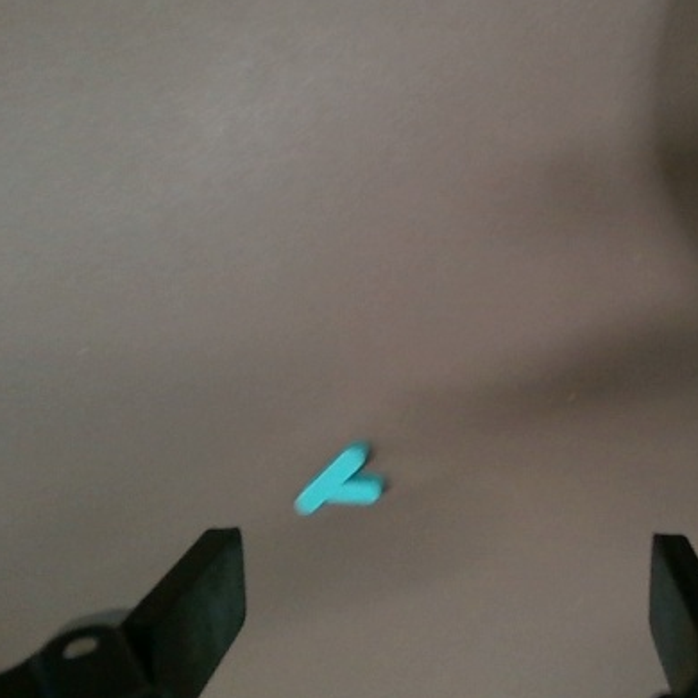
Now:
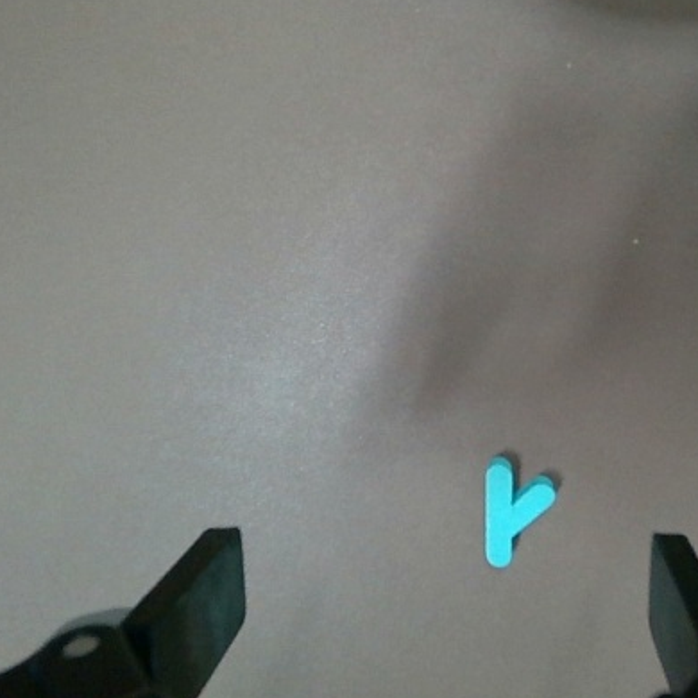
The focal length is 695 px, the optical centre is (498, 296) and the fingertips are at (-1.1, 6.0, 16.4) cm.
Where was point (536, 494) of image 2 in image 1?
[364, 487]
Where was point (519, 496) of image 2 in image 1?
[351, 481]
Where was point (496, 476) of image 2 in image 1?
[347, 458]
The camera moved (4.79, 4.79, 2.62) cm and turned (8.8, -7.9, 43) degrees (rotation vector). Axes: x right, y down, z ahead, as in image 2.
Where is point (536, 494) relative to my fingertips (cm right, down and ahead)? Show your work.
In image 1: (364, 487)
Lens distortion: small
Without the rotation = (364, 487) rotated by (-8.8, 7.9, -43) degrees = (663, 606)
Parallax in x = 663 - 536 = 127 px
Pixels from centre = 663 - 498 = 165 px
Depth = (focal length · move right - pixels from centre · move ahead) / parallax = (695 · 4.79 - 165 · 2.62) / 127 = (3329.05 - 432.3) / 127 = 2896.75 / 127 = 22.8 cm
Right of the camera = (x - centre x) · depth / focal length = (536 - 498) · 22.8 / 695 = 1.2 cm
Down from the camera = (y - centre y) · depth / focal length = (494 - 296) · 22.8 / 695 = 6.5 cm
Offset = (right, down, depth) - fingertips = (1.2, 6.5, 22.8) - (-1.1, 6.0, 16.4) = (2.3, 0.5, 6.4) cm
If I closed now, would that point be between the fingertips? no
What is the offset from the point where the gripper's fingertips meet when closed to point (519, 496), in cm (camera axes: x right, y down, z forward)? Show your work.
In image 1: (351, 481)
Lens distortion: small
Without the rotation = (351, 481) rotated by (-8.8, 7.9, -43) degrees = (648, 610)
Parallax in x = 648 - 519 = 129 px
Pixels from centre = 648 - 498 = 150 px
Depth = (focal length · move right - pixels from centre · move ahead) / parallax = (695 · 4.79 - 150 · 2.62) / 129 = (3329.05 - 393) / 129 = 2936.05 / 129 = 22.8 cm
Right of the camera = (x - centre x) · depth / focal length = (519 - 498) · 22.8 / 695 = 0.7 cm
Down from the camera = (y - centre y) · depth / focal length = (496 - 296) · 22.8 / 695 = 6.6 cm
Offset = (right, down, depth) - fingertips = (0.7, 6.6, 22.8) - (-1.1, 6.0, 16.4) = (1.8, 0.6, 6.4) cm
If I closed now, would that point be between the fingertips? no
